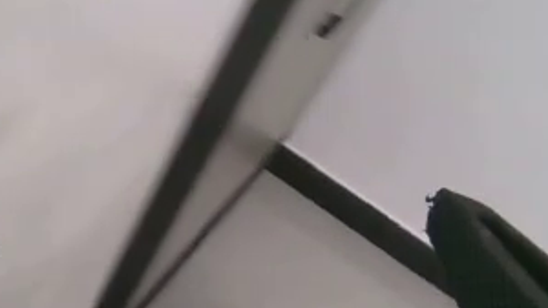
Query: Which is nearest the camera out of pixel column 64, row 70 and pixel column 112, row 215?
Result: pixel column 64, row 70
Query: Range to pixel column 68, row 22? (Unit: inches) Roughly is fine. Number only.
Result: 10
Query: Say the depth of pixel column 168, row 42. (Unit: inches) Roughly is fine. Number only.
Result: 15
